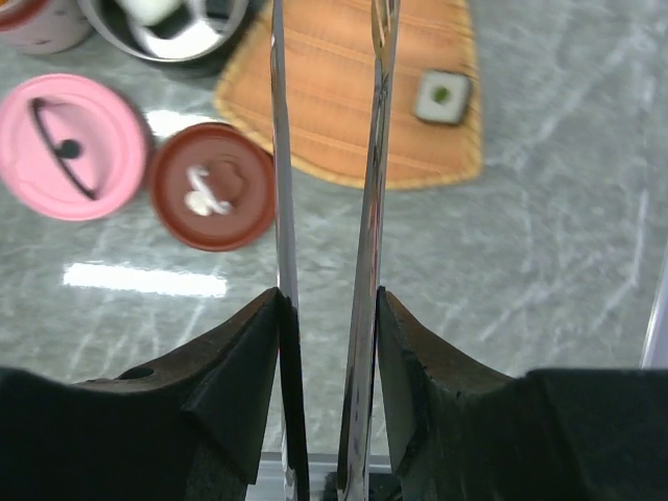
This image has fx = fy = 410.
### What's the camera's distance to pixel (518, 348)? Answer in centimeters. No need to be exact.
43 centimeters.

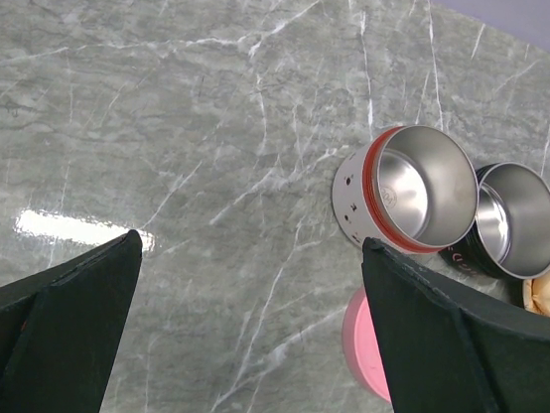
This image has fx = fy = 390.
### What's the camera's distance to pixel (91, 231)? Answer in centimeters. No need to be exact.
31 centimeters.

